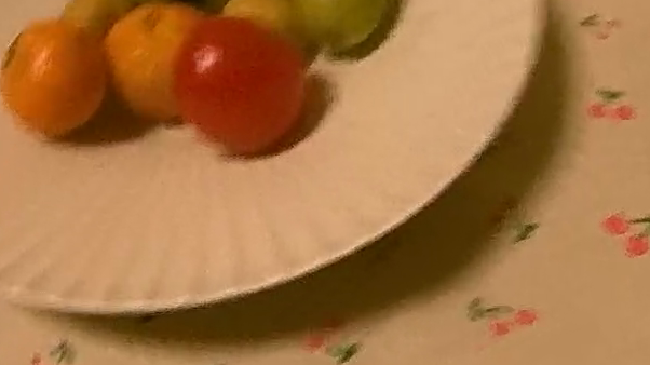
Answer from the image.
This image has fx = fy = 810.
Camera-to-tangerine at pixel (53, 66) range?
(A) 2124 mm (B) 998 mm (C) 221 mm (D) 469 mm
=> (C) 221 mm
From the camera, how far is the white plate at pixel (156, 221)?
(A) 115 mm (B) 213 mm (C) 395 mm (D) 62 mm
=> (B) 213 mm
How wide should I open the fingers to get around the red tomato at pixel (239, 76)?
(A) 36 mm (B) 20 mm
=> (A) 36 mm
